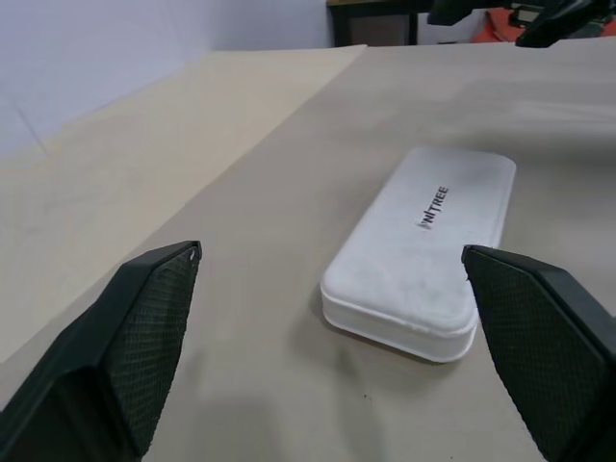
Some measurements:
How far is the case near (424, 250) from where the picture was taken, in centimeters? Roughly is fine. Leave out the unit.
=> 21
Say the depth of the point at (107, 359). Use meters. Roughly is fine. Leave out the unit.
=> 0.06
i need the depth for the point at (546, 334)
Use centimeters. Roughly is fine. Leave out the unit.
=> 7
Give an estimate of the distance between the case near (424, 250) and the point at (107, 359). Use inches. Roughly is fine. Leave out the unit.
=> 7
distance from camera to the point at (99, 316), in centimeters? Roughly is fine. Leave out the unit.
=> 6
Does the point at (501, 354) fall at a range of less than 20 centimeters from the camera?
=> Yep
